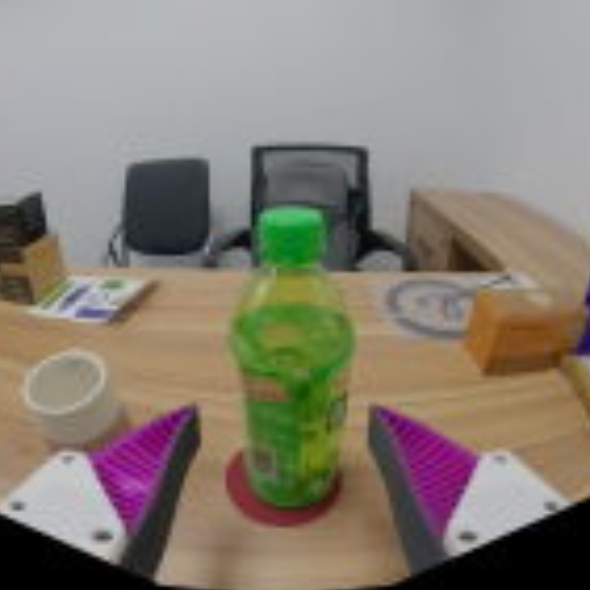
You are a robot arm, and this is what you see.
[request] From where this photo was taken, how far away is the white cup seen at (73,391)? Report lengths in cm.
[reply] 27 cm
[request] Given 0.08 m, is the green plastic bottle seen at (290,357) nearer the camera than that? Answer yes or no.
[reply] No
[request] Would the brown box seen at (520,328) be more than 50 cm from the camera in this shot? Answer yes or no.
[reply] No
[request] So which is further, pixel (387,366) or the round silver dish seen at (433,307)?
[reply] The round silver dish seen at (433,307)
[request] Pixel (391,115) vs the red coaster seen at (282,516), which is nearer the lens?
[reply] The red coaster seen at (282,516)
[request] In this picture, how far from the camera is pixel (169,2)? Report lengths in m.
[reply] 1.13 m
